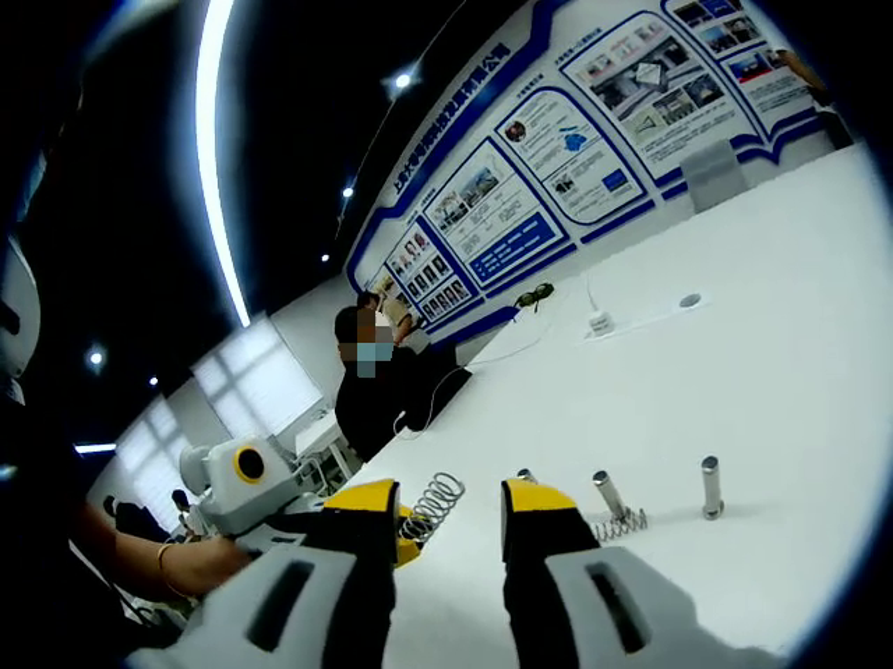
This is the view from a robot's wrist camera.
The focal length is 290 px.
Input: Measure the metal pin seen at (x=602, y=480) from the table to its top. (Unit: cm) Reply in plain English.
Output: I'd say 5.7 cm.
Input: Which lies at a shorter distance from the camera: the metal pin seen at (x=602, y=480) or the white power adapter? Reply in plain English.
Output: The metal pin.
